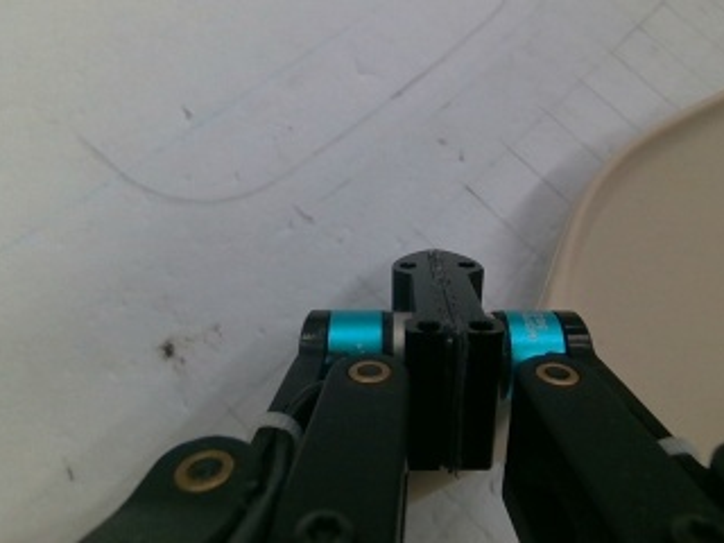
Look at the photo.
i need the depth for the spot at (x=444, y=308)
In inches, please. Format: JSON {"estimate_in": 3.1}
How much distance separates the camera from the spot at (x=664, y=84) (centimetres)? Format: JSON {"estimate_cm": 15.3}
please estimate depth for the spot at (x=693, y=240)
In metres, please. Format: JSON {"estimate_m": 0.121}
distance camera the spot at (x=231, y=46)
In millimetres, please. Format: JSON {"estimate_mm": 132}
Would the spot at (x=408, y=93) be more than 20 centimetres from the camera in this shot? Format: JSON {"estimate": false}
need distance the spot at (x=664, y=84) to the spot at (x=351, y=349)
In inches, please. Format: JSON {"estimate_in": 5.7}
